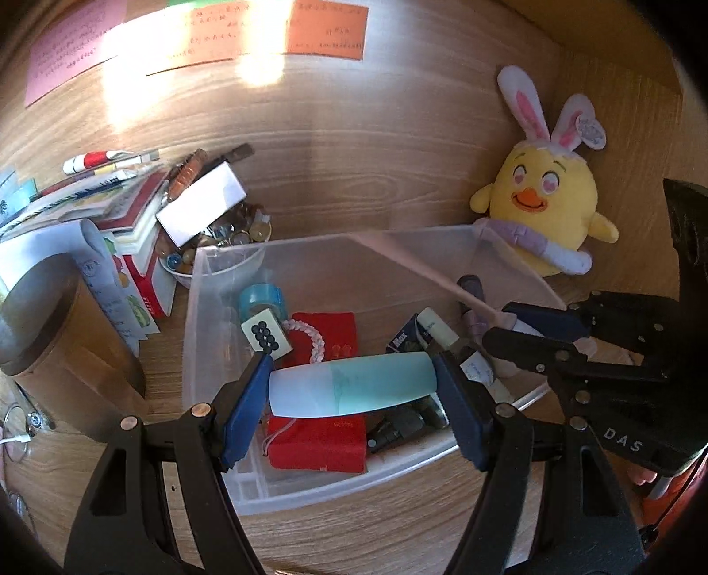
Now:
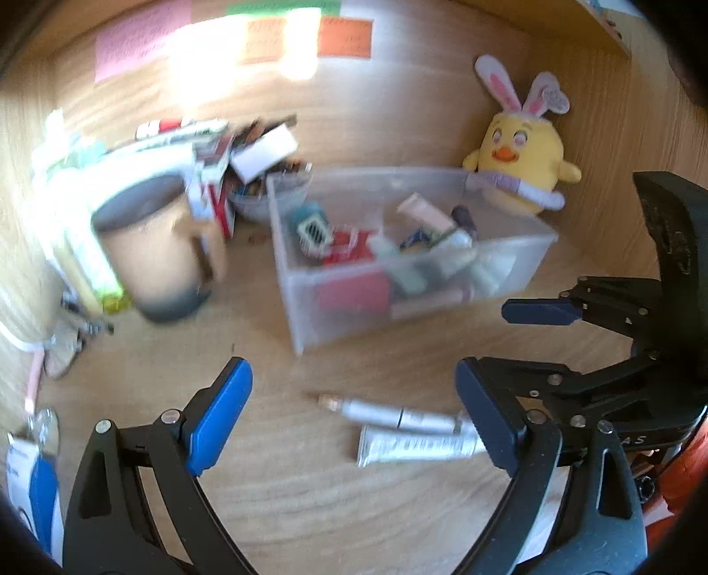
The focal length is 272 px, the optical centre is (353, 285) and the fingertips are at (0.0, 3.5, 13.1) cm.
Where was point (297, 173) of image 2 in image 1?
[252, 224]
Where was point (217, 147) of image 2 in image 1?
[132, 205]
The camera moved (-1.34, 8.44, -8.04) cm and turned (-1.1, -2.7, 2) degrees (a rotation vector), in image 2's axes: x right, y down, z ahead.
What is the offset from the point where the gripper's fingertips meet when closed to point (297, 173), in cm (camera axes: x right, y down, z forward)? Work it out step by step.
Same point in image 1: (252, 224)
Lens distortion: too large to triangulate
Estimated depth ≈ 30.6 cm
Right of the camera ≈ -6.8 cm
Down from the camera ≈ -13.7 cm
Offset = (right, down, depth) − fingertips = (-6.8, -13.7, 30.6) − (0.0, 3.5, 13.1) = (-6.8, -17.2, 17.5) cm
Between the fingers? no
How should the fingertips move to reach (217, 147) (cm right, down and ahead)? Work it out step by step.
Same point in image 1: (132, 205)
Lens distortion: too large to triangulate
Estimated depth ≈ 22.8 cm
Right of the camera ≈ -14.0 cm
Down from the camera ≈ -14.2 cm
Offset = (right, down, depth) − fingertips = (-14.0, -14.2, 22.8) − (0.0, 3.5, 13.1) = (-14.0, -17.7, 9.7) cm
Between the fingers? no
